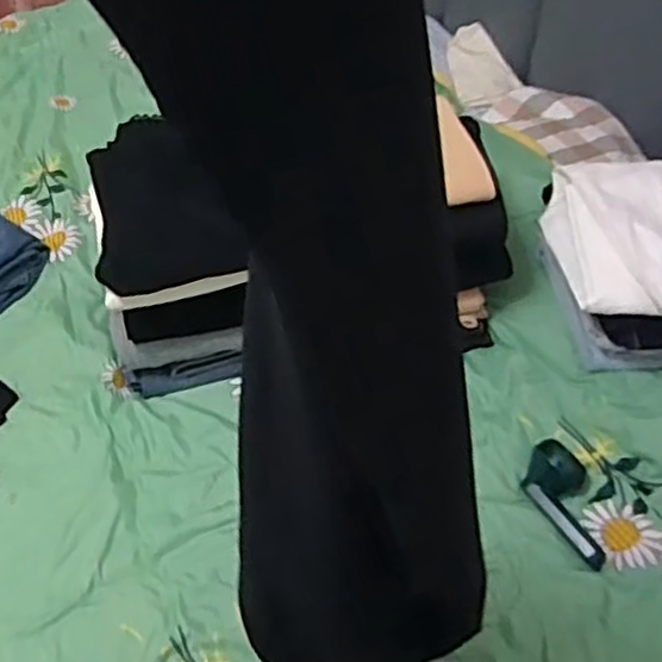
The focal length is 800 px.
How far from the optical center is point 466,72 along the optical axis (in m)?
1.68

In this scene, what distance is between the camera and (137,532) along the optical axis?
3.331ft

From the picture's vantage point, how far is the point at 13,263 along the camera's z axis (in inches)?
48.73

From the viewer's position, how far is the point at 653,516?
1060 mm

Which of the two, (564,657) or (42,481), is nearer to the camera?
(564,657)

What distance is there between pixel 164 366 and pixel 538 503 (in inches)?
20.87

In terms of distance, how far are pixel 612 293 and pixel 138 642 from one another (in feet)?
2.39

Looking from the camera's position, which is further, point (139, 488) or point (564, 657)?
point (139, 488)

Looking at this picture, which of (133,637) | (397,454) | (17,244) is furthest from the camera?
(17,244)

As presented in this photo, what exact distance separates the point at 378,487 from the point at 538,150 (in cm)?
100.2

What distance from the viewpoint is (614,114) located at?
150.5 centimetres

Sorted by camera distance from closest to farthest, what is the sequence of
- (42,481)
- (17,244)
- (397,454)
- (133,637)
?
(397,454) → (133,637) → (42,481) → (17,244)

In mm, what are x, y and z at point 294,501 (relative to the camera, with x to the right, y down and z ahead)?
(-27, 121, 586)

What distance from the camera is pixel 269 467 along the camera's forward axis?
57.4 cm

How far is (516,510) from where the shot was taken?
1.07 metres

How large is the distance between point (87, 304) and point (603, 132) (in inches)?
37.22

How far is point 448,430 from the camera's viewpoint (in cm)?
50.9

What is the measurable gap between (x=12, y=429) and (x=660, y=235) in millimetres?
917

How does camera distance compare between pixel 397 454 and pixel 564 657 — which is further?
pixel 564 657

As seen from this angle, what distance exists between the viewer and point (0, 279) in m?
1.22

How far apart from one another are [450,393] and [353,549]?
0.559 ft

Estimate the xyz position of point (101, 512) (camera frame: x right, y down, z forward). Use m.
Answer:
(-0.293, 0.229, 1.028)

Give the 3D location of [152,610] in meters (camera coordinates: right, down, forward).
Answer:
(-0.209, 0.322, 0.954)
